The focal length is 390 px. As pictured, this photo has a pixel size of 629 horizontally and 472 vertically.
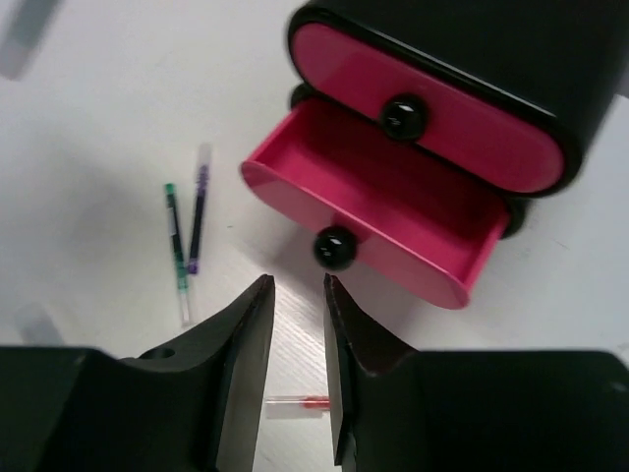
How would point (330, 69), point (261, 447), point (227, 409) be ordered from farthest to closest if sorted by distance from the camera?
1. point (261, 447)
2. point (330, 69)
3. point (227, 409)

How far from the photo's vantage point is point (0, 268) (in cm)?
34.2

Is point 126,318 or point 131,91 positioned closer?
point 126,318

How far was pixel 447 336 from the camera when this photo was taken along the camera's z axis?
324 mm

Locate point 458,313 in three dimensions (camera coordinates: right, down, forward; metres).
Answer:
(0.125, 0.062, 0.333)

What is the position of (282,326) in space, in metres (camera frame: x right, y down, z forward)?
(-0.027, 0.072, 0.325)

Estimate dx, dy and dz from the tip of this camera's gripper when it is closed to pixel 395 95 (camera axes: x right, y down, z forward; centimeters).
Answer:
(5.4, -10.2, 7.6)

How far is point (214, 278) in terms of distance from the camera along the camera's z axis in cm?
34.2

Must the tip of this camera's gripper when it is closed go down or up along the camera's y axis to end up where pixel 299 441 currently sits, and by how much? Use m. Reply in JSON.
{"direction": "down", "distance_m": 0.133}

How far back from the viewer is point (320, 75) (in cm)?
25.8

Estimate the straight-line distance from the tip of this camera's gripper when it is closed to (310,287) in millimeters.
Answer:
192

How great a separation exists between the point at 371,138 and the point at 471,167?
0.321ft

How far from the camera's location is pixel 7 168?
1.275ft

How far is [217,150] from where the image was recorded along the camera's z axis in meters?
0.403

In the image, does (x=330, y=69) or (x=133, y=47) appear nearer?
(x=330, y=69)

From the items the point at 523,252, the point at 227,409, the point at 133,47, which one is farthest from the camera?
the point at 133,47

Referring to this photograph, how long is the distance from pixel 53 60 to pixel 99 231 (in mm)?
254

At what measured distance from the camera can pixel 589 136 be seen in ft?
0.651

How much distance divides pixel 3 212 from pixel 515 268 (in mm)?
488

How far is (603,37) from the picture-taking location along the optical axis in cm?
21.8

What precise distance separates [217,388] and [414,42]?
0.208 meters

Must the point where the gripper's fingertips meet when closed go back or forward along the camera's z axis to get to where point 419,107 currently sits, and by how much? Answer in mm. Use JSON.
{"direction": "forward", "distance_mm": 72}

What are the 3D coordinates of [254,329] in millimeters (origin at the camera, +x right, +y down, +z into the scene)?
(-17, 25, 110)

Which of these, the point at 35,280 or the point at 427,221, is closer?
the point at 427,221

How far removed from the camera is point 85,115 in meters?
0.420

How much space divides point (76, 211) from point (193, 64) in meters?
0.221

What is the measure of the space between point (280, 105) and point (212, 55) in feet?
0.385
